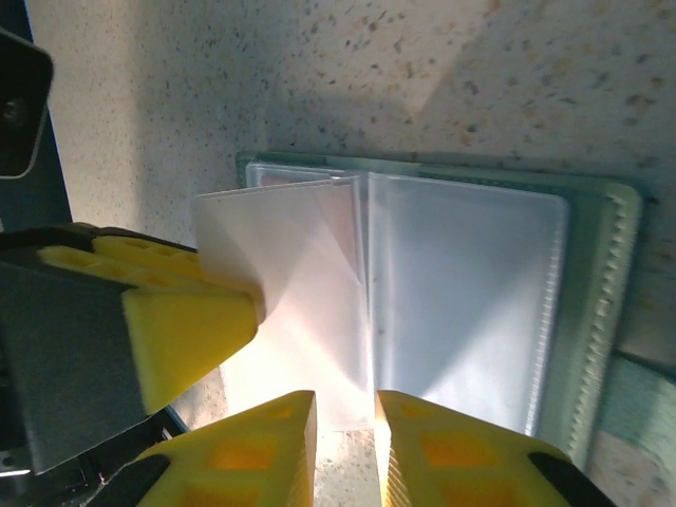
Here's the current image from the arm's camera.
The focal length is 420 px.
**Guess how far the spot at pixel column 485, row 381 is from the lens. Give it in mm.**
120 mm

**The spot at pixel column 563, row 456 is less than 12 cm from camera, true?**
Yes

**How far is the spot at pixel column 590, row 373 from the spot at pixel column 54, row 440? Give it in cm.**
13.8 cm

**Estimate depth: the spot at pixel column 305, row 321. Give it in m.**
0.143 m

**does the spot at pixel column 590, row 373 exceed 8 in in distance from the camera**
No

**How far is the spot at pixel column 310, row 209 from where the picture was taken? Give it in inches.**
5.2 in

